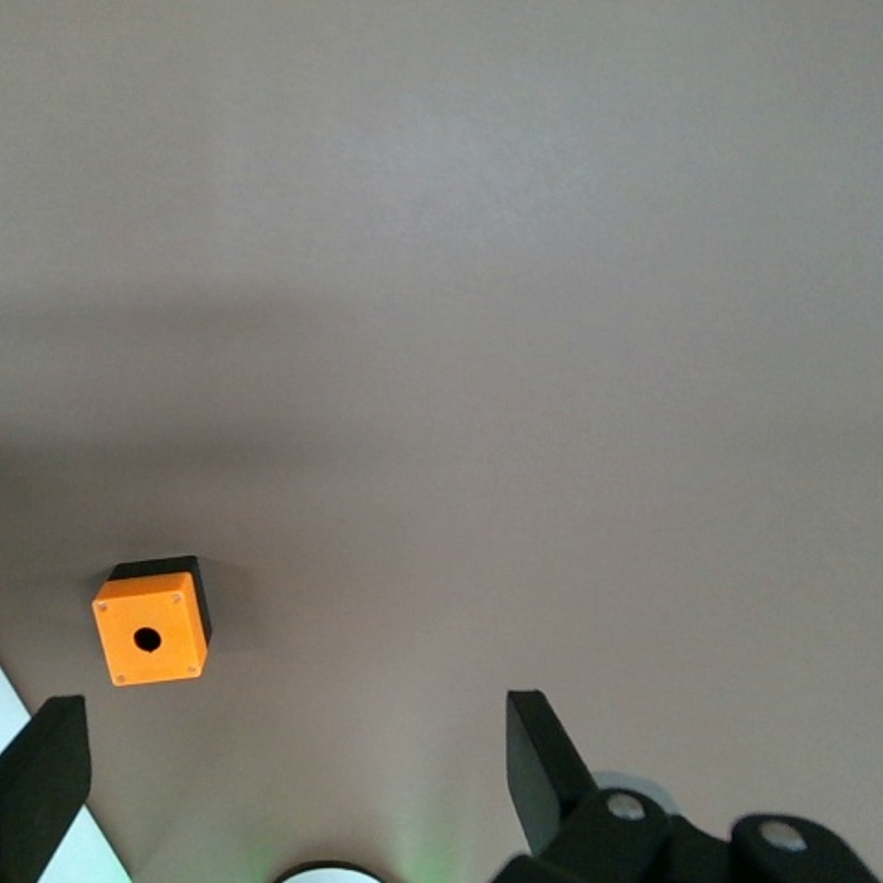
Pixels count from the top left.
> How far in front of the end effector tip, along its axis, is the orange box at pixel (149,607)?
0.378 metres
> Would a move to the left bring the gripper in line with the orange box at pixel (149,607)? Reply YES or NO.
YES
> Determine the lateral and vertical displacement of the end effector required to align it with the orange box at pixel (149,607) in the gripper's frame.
0.137 metres left; 0.111 metres down
